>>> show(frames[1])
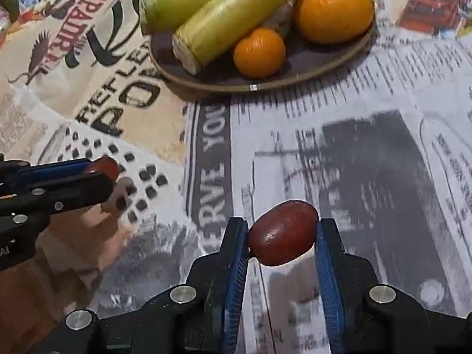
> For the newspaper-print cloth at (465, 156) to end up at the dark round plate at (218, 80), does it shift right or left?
left
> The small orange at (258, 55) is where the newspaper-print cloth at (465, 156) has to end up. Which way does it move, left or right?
left
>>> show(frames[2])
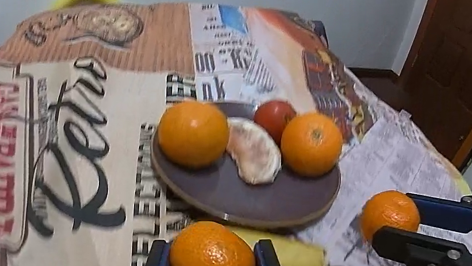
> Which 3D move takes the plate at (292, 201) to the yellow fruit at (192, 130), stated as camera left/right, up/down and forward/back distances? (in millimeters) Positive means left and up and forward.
[+92, +63, -10]
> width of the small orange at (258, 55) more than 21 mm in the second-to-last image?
yes
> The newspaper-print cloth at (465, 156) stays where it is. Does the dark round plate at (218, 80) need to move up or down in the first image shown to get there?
down
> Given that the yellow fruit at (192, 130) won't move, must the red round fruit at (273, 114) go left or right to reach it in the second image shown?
left
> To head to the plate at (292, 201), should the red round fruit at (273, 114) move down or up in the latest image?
down
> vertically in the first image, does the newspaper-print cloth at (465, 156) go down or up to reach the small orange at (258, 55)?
up
